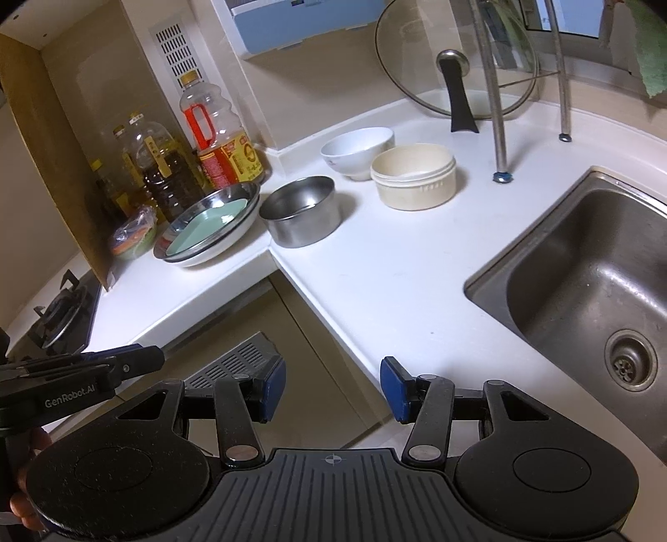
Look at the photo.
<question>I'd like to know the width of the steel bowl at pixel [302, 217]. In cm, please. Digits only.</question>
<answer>10.2</answer>
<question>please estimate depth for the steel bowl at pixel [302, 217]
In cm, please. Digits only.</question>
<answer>38.4</answer>
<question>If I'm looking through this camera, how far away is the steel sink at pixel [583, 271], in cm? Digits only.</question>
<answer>42.6</answer>
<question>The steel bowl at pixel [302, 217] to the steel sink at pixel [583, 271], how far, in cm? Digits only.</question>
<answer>50.0</answer>
